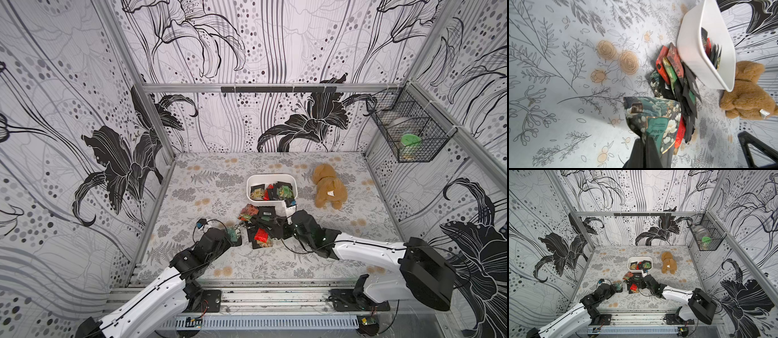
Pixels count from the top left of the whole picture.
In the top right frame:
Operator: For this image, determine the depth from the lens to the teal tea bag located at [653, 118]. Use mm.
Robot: 89 millimeters.
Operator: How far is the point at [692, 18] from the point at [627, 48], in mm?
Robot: 165 millimeters.
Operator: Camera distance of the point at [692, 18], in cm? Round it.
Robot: 23 centimeters.
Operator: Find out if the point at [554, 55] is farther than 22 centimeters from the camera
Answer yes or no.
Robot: No.
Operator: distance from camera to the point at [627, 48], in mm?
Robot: 185 millimeters.
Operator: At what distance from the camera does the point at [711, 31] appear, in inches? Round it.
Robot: 13 inches.
